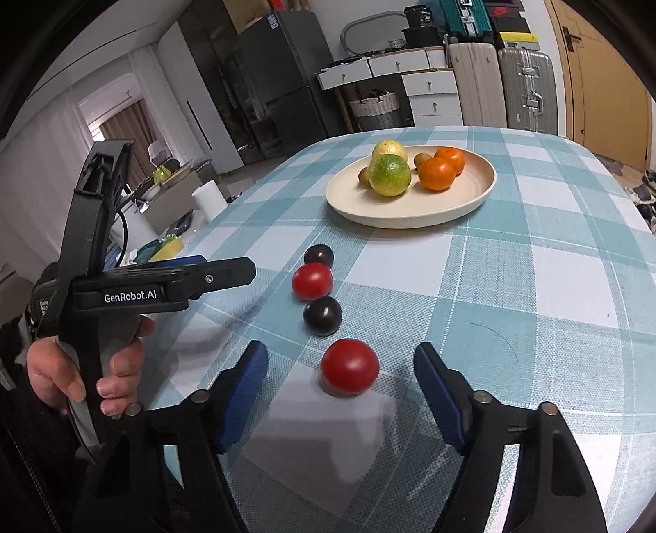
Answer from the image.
Input: Check if the surface at (428, 94) is closer to camera than the surface at (196, 116).
Output: Yes.
Input: In this image, is the surface at (210, 347) over 48 cm away from the camera?
Output: No.
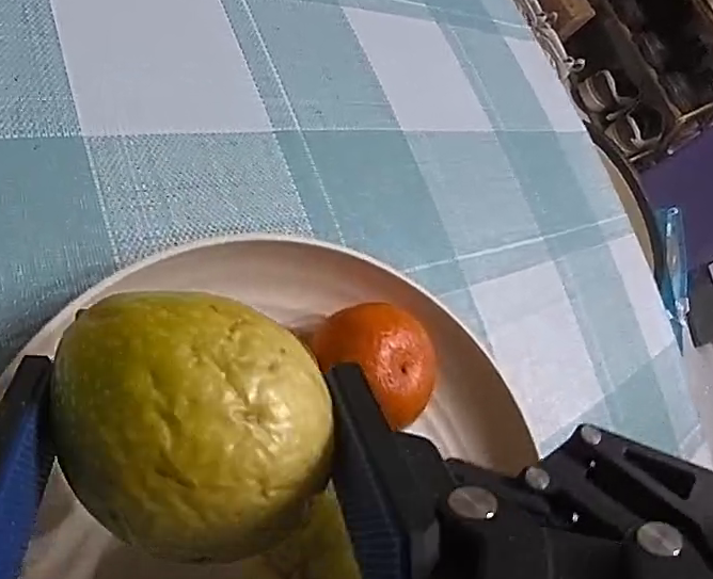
Input: Check if the surface at (52, 267) is closer to camera than the surface at (501, 19).
Output: Yes.
Input: In this image, is the surface at (636, 511) over 10 cm away from the camera?
Output: Yes.
